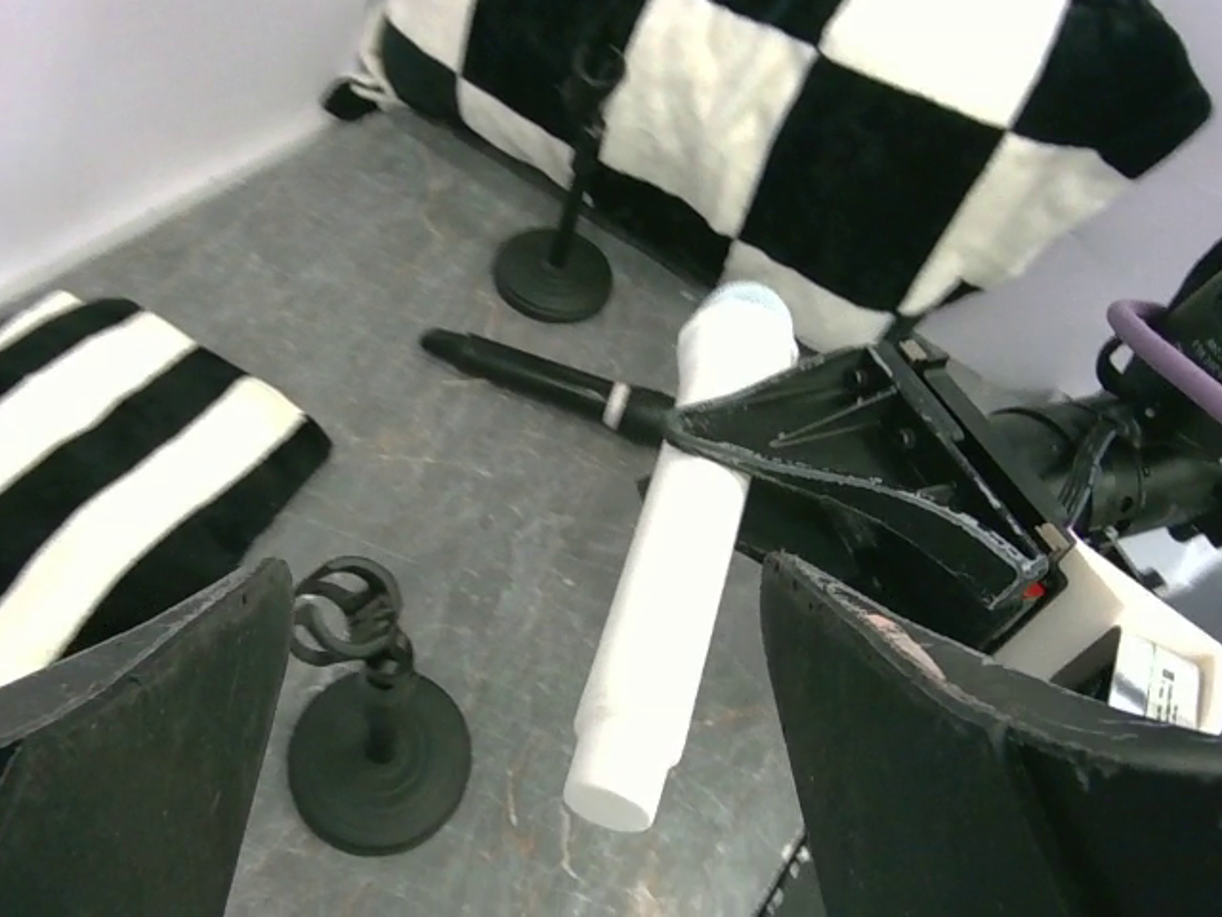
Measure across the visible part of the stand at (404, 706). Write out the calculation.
Real size: about 9.3 cm
Edges: (308, 706), (457, 706)
Size in pixels = 457 - 308 = 149 px
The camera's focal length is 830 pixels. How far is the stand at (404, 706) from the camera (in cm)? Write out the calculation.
Distance from the camera = focal length * real size / size in pixels = 830 * 9.3 / 149 = 51.8 cm
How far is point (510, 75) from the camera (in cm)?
72.3
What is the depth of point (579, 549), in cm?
62.1
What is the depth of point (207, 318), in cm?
67.1
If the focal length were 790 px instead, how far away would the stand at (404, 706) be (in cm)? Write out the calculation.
Distance from the camera = focal length * real size / size in pixels = 790 * 9.3 / 149 = 49.3 cm
